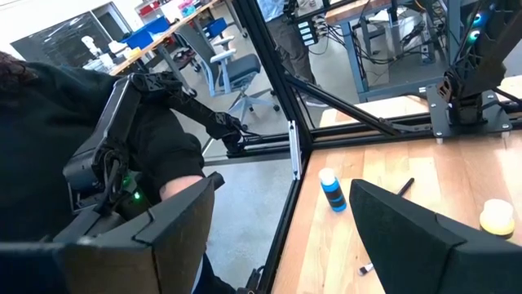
How far should you strafe to line up with the white cap located at (327, 175)?
(a) left: 4.7 inches
(b) right: 4.7 inches
(b) right: 4.7 inches
So how far away from us is the white cap located at (327, 175) in this picture?
(a) 20.1 inches
(b) 13.3 inches
(a) 20.1 inches
